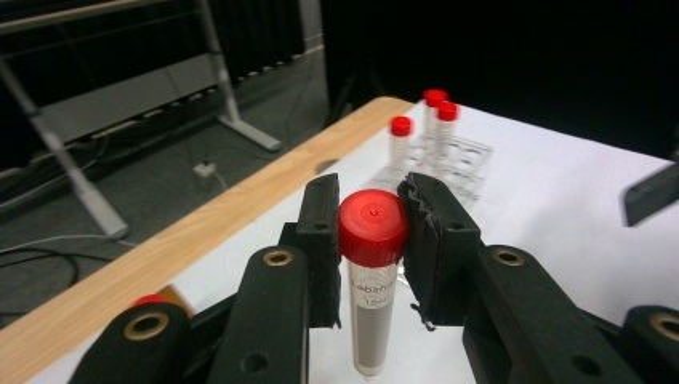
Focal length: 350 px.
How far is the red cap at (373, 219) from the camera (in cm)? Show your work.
Physical size ≈ 1.9 cm
Opposite edges: (373, 189), (373, 266)
Size in pixels = 266 - 189 = 77 px
Depth = focal length * physical size / size in pixels = 350 * 1.9 / 77 = 8.6 cm
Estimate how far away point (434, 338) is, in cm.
28.8
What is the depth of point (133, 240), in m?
1.267
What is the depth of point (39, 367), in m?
0.308
